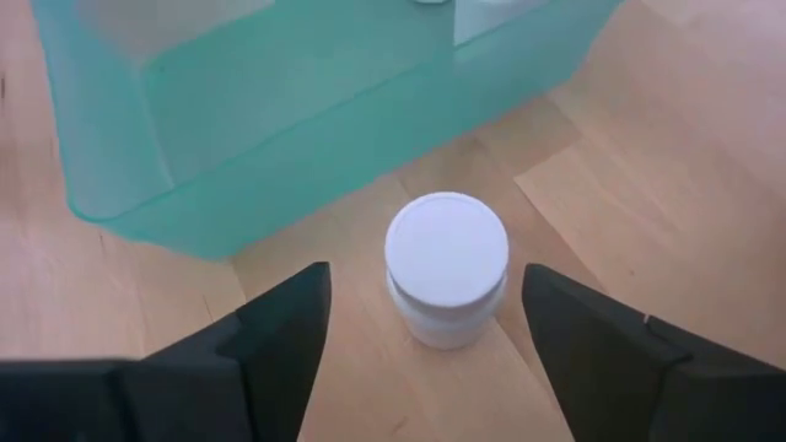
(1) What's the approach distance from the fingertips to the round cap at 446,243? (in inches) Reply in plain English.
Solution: In the pointing direction, the distance still to close between the jaws and the round cap at 446,243 is 0.3 in.
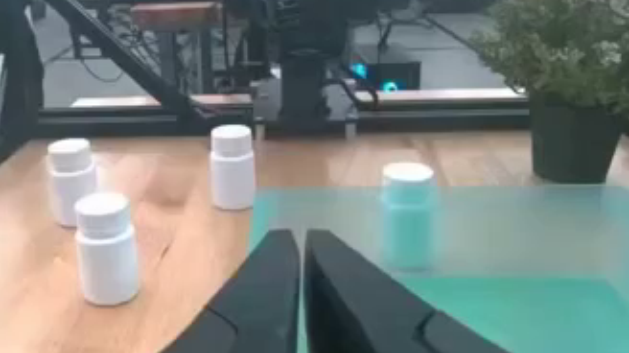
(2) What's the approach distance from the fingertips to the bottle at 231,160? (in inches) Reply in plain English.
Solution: In the pointing direction, the distance still to close between the jaws and the bottle at 231,160 is 16.5 in.
